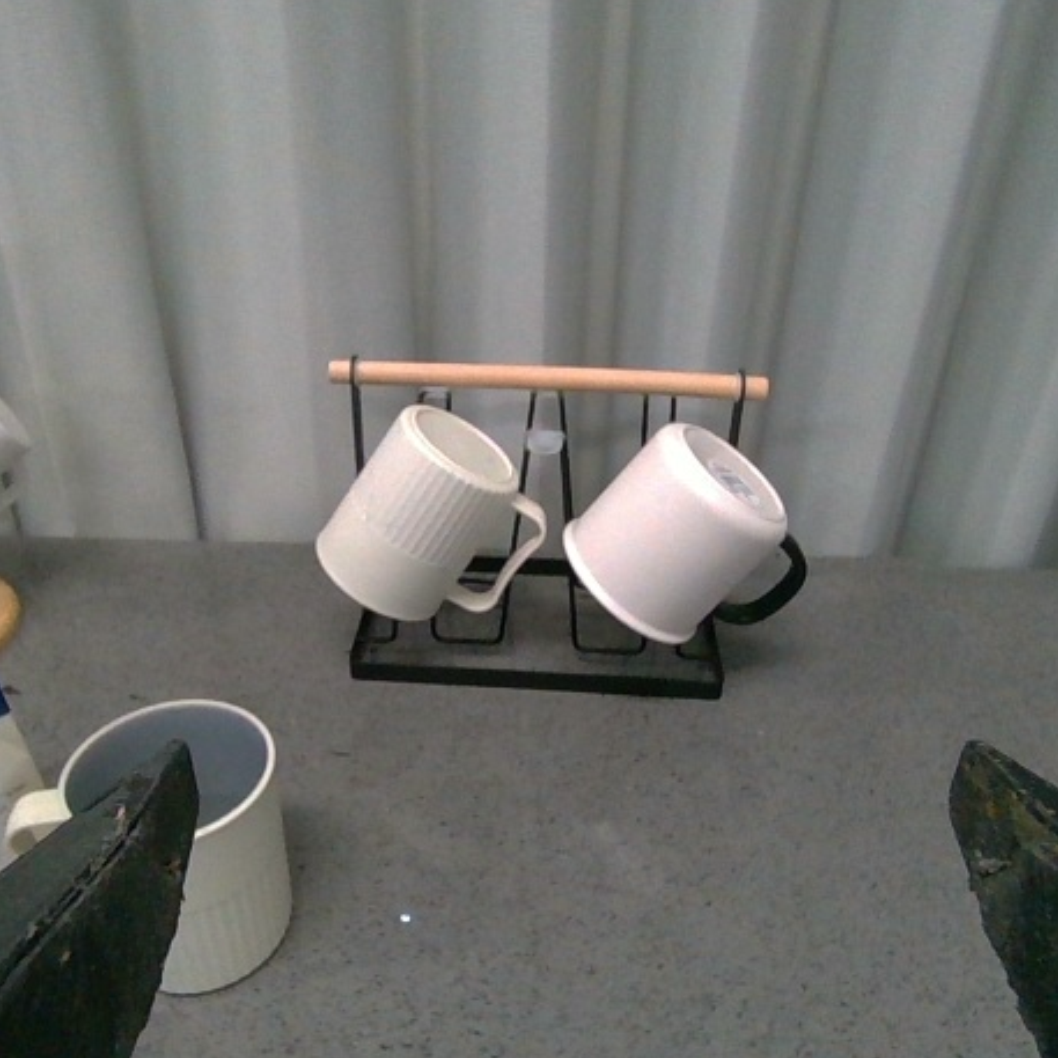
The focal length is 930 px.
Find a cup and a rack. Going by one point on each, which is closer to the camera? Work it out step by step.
Cup: pixel (436, 489), depth ≈ 47.8 cm
Rack: pixel (549, 640), depth ≈ 60.0 cm
Depths: 47.8 < 60.0
Answer: cup
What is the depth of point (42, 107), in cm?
53.9
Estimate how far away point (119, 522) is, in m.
0.71
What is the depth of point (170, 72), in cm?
55.7
